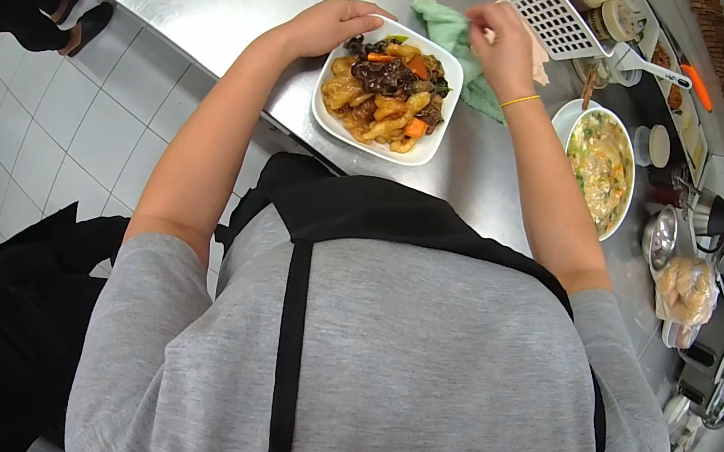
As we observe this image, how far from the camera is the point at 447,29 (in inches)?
13.19

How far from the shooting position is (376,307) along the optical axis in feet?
0.506

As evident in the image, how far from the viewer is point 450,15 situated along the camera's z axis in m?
0.327

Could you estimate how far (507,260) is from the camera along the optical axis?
20.7 cm

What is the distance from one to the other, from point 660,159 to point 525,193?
45.0 centimetres

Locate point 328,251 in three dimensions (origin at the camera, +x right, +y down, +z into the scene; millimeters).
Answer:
(-17, 12, 166)

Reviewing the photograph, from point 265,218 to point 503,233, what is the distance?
13.03 inches

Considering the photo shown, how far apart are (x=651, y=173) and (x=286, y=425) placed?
2.664 feet

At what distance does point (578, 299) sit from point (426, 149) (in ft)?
0.734

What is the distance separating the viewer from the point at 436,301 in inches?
6.91

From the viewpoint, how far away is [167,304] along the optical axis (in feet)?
0.553

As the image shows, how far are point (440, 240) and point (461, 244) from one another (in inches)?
0.56

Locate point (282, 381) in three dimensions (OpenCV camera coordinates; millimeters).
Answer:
(-32, 61, 120)

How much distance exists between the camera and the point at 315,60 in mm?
351

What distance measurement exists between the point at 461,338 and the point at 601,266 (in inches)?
8.28

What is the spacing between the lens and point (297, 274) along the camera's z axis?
152mm

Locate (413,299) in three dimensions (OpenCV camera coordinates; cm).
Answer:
(2.7, 3.8, 17.0)

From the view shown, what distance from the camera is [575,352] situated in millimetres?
165
